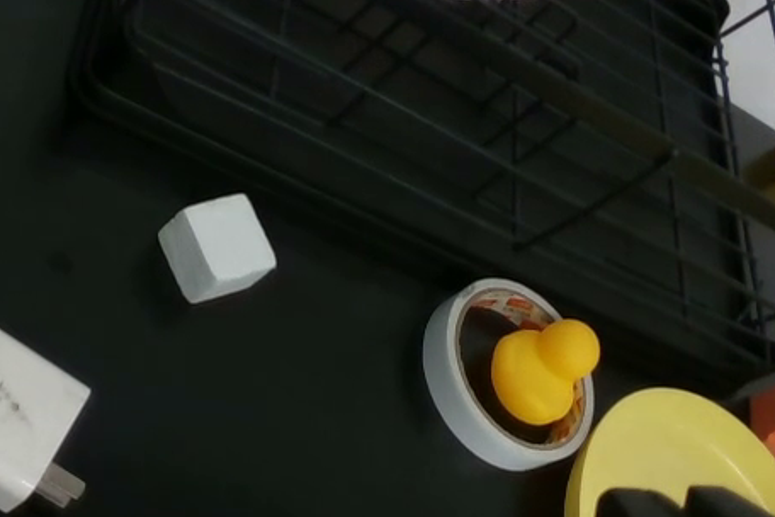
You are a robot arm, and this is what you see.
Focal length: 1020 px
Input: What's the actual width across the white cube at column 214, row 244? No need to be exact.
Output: around 4 cm
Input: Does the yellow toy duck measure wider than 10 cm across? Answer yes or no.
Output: no
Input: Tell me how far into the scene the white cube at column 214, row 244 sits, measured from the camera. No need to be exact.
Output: around 43 cm
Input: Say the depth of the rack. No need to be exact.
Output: around 60 cm
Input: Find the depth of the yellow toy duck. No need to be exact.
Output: around 49 cm
